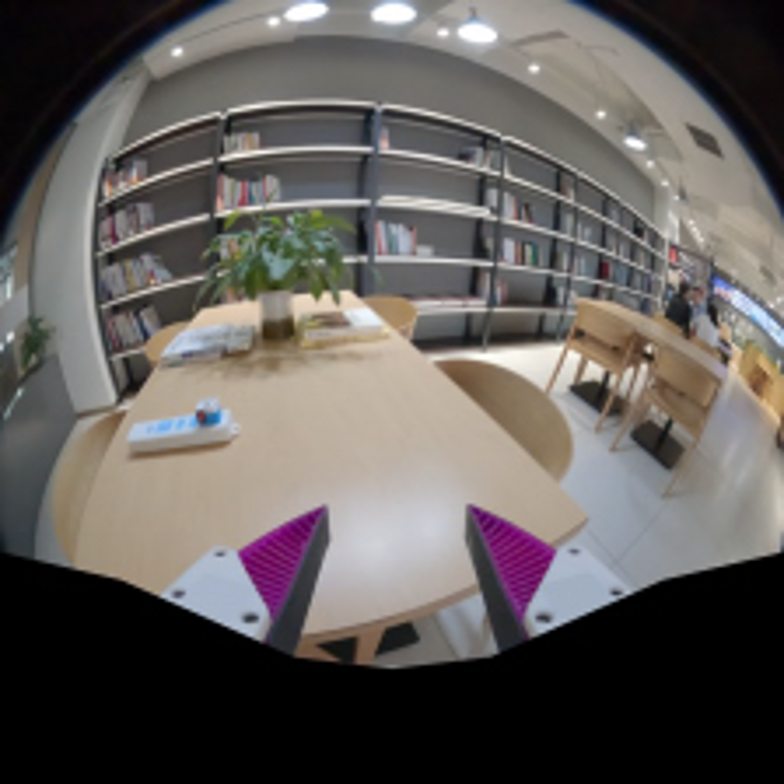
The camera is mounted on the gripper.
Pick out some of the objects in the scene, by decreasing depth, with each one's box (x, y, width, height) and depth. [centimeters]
- gray metal bookshelf: [94, 98, 574, 284]; 195.6 cm
- wooden chair: [546, 301, 98, 129]; 163.6 cm
- wooden chair: [364, 298, 52, 42]; 124.9 cm
- wooden chair: [144, 322, 45, 46]; 86.4 cm
- book: [298, 308, 90, 38]; 77.4 cm
- book: [161, 326, 91, 42]; 66.6 cm
- wooden chair: [438, 360, 136, 120]; 64.3 cm
- wooden table: [74, 332, 510, 333]; 45.2 cm
- white power strip: [126, 410, 116, 45]; 37.8 cm

